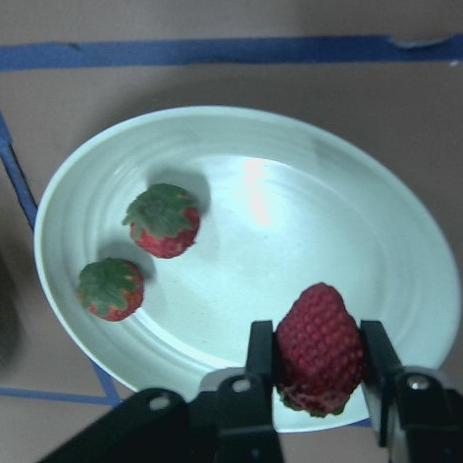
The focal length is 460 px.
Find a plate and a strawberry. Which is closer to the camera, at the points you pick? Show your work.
Plate: pixel (300, 209), depth ≈ 20.6 cm
Strawberry: pixel (318, 335), depth ≈ 13.5 cm
Compare the depths: 13.5 < 20.6
Closer: strawberry
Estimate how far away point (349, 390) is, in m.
0.134
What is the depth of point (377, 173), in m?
0.168
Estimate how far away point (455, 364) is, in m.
0.262
